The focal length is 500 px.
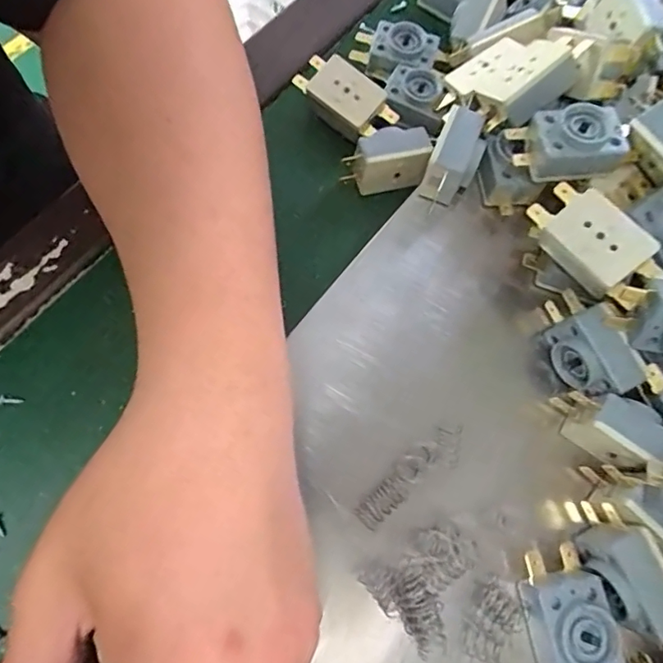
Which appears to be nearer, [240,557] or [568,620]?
[240,557]

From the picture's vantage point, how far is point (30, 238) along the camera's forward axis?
24.5cm

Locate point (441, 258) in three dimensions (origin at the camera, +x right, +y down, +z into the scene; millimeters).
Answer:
(54, -36, 244)

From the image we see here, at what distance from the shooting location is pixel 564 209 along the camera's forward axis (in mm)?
214

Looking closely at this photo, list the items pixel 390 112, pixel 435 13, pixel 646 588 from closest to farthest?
pixel 646 588 → pixel 390 112 → pixel 435 13

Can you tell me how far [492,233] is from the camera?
0.252 meters

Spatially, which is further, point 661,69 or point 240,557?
point 661,69

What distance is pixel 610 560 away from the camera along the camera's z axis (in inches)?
7.43

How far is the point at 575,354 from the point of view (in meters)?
0.216

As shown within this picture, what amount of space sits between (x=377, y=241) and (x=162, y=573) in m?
0.170

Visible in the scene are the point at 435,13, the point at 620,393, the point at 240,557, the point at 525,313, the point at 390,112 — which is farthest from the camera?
the point at 435,13

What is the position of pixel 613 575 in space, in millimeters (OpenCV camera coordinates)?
(107, 92, 189)

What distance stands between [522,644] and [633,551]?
0.057 m

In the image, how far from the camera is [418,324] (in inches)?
9.05

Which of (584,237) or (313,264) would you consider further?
(313,264)

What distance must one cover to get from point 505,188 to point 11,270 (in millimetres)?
241

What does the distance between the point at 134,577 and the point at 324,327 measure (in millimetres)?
126

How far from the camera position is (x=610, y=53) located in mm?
233

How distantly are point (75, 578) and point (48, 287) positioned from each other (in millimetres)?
153

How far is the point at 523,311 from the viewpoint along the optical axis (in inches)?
9.39

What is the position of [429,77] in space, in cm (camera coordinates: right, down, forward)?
(5.5, -14.1, 27.8)

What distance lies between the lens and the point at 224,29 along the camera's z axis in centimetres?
23.3

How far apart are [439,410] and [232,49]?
191 mm
